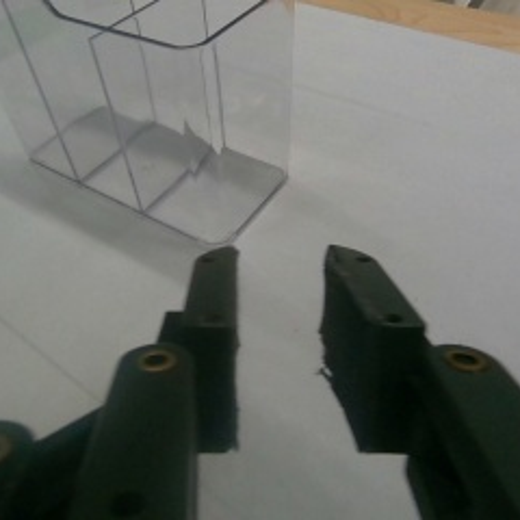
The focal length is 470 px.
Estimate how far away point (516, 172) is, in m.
0.216
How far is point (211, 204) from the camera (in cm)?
19.1
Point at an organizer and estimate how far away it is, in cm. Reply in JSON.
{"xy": [144, 85], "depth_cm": 16.3}
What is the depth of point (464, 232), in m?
0.195
